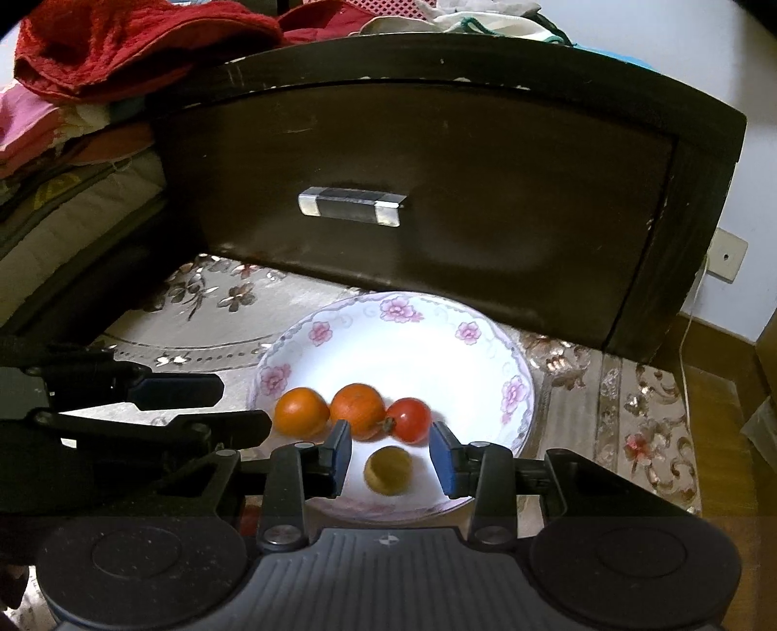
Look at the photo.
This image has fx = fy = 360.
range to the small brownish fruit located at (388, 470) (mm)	186
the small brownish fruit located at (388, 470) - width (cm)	2.7
